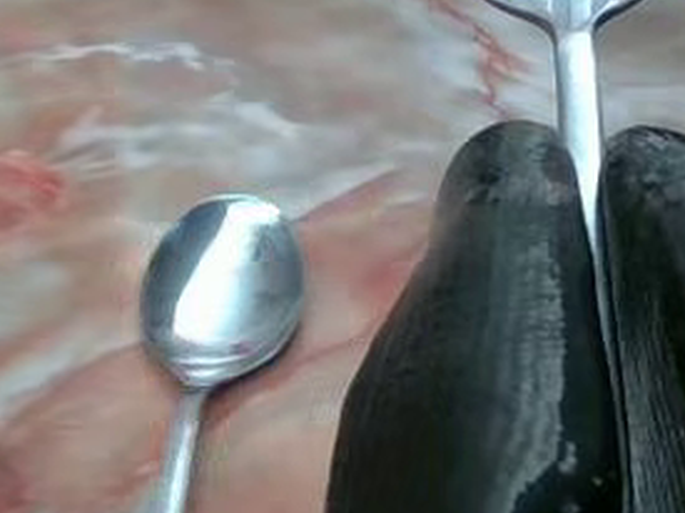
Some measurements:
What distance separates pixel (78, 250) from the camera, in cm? 26.5cm
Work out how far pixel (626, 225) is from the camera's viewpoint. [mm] 80mm
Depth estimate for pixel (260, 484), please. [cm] 20.4cm
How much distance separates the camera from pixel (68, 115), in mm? 326mm
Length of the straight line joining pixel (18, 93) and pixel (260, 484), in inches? 7.4in
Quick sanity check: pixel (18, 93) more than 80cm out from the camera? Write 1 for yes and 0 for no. 0
